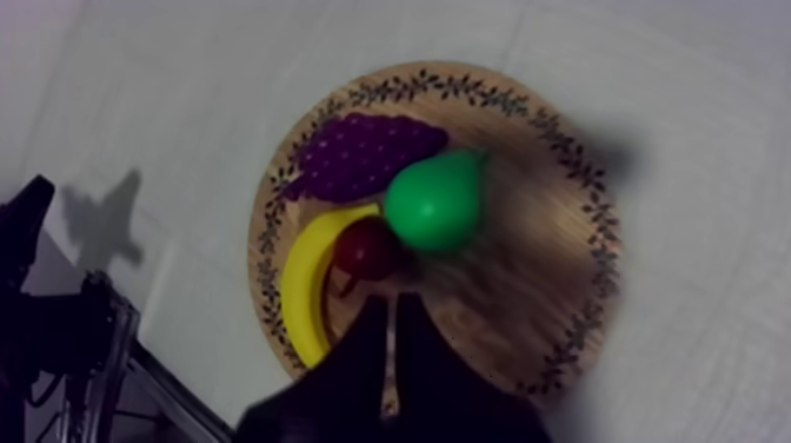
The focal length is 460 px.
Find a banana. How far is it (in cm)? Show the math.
Position in the image: (306, 268)
Edge pixels: (293, 344), (342, 209)
Apparent size = √((342 − 293)² + (344 − 209)²) = 144 px
True size ≈ 11.7 cm
Depth = focal length × true size ÷ apparent size = 460 × 11.7 ÷ 144 = 37.4 cm
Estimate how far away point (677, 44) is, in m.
0.30
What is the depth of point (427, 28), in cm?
36.7
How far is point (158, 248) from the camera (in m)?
0.44
